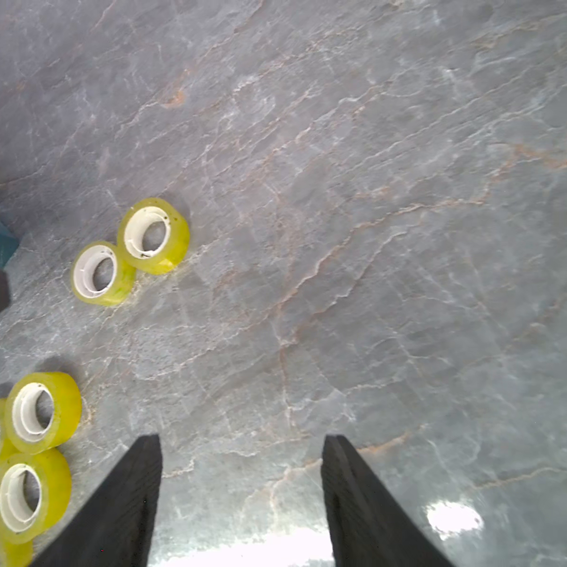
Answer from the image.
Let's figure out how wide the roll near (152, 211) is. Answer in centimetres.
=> 5.1
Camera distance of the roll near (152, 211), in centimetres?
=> 22.6
